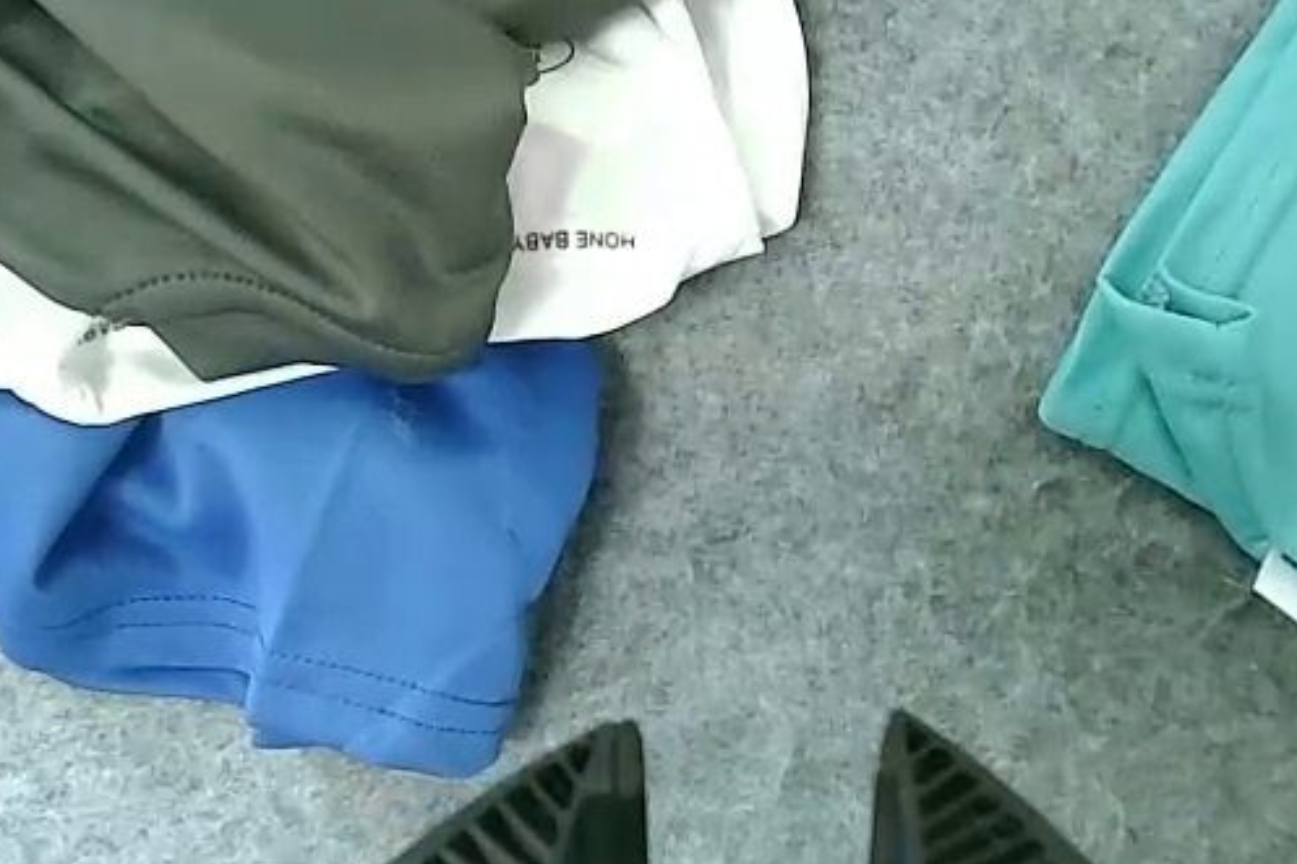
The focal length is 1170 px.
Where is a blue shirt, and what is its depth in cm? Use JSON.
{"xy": [301, 539], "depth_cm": 23.4}
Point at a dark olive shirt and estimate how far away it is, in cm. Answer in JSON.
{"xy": [223, 121], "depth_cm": 20.0}
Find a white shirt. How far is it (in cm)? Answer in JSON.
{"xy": [666, 150], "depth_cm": 24.9}
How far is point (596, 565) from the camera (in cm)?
27.1
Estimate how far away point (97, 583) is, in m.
0.26
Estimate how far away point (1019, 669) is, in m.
0.26
